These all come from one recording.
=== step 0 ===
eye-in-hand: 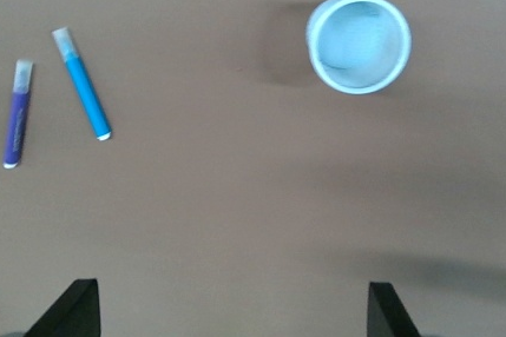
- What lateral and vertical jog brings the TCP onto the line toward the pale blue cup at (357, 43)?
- 11.3 cm to the right and 11.1 cm up.
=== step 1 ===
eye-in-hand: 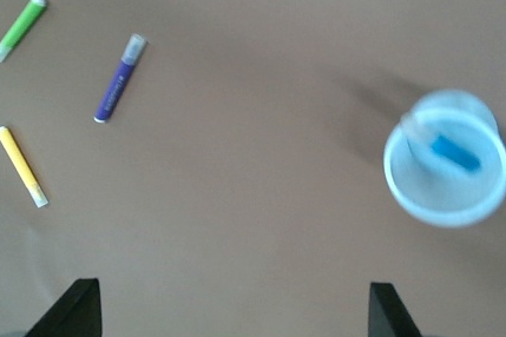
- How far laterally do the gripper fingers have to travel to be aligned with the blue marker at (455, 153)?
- Close to 16.8 cm to the right.
